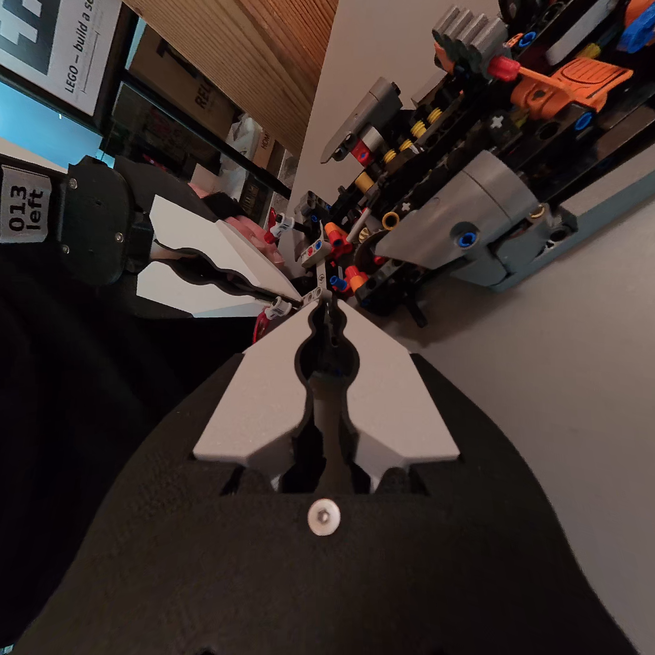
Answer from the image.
In terms of distance to the camera, which is greater: the point at (x=301, y=171) or the point at (x=634, y=156)? -> The point at (x=301, y=171)
Tell me the distance from the camera to the point at (x=284, y=613). Report lengths in centimetres. -> 3.9 centimetres
is the point at (x=194, y=247) nearer to camera compared to the point at (x=303, y=380)
Yes or no? -> No
Please determine how far apart the point at (x=284, y=613) and the point at (x=194, y=247) are. Report lengths in centimetres. -> 16.3 centimetres
Work out how far the point at (x=187, y=245) is from the camera's viewpoint. Report lengths in centimetres. -> 15.8 centimetres
Please report the distance between the lens and the point at (x=192, y=218). Report lengths in centimetres. -> 15.5 centimetres
Determine the distance from the point at (x=634, y=156) to the point at (x=301, y=171). Report lengths in centimetres. -> 23.1 centimetres
dist the point at (x=187, y=245) to the point at (x=192, y=218)? Report lengths in centimetres. -> 1.5 centimetres
